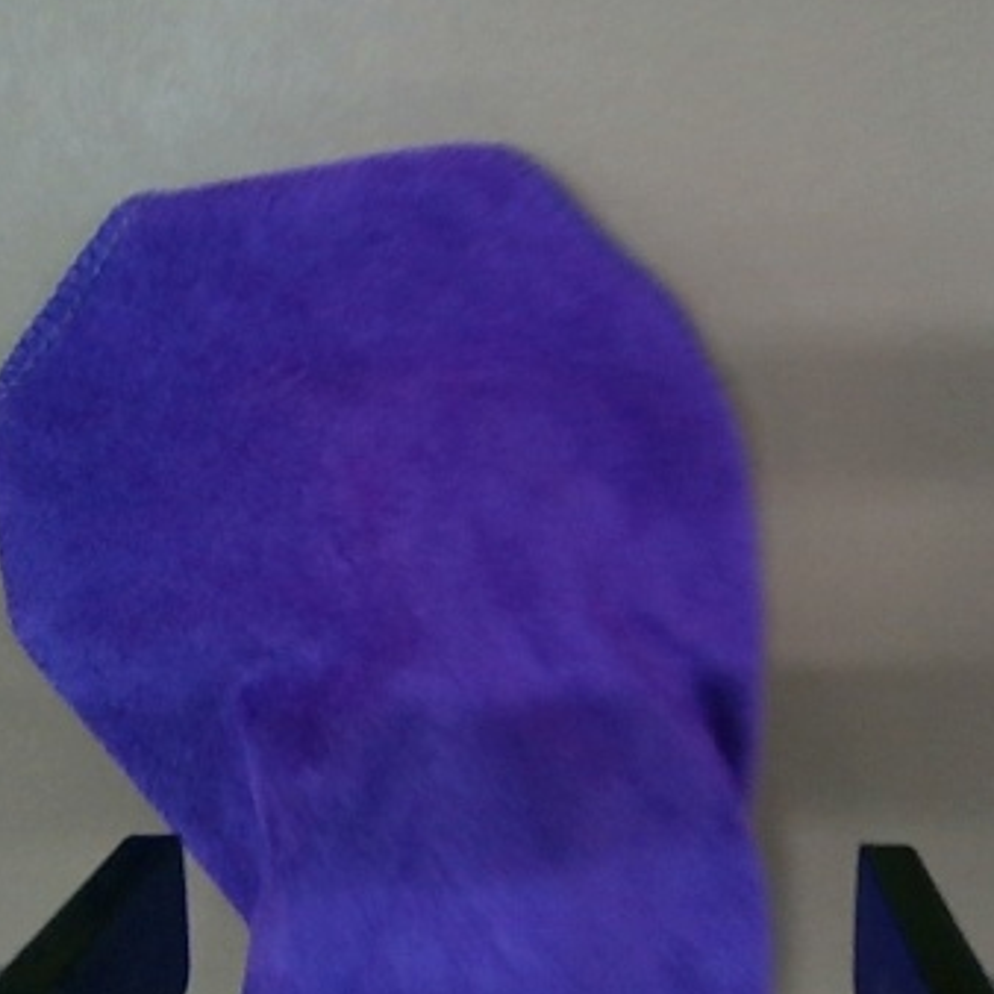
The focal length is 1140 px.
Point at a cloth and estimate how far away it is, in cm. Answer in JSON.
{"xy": [369, 489], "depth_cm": 23.9}
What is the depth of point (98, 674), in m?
0.249
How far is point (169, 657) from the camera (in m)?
0.247
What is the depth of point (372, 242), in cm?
23.3
